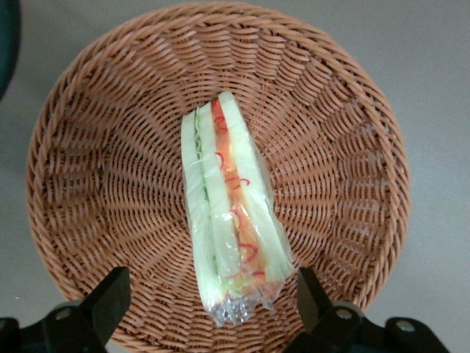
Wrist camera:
Quick one: gripper-relative move to the basket at <89, 147>, all three components?
A) right by 0.114 meters, up by 0.066 meters, forward by 0.092 meters
B) right by 0.114 meters, down by 0.066 meters, forward by 0.092 meters
C) left by 0.114 meters, up by 0.066 meters, forward by 0.092 meters
D) left by 0.114 meters, down by 0.066 meters, forward by 0.092 meters
C) left by 0.114 meters, up by 0.066 meters, forward by 0.092 meters
